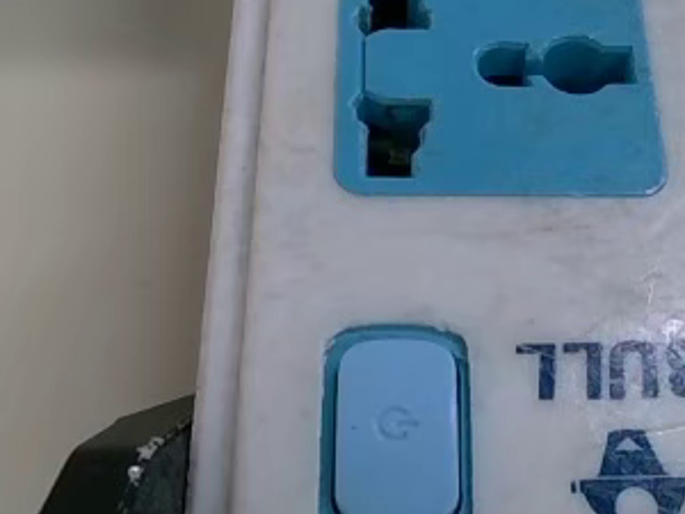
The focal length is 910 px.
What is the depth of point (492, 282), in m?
0.085
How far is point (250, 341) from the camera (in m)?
0.082
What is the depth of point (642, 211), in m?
0.088
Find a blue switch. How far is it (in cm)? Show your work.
Position in the image: (398, 384)
Edges: (334, 432), (462, 432)
Apparent size = 462 - 334 = 128 px
Real size ~ 1.1 cm
Depth = focal length * real size / apparent size = 910 * 1.1 / 128 = 7.8 cm
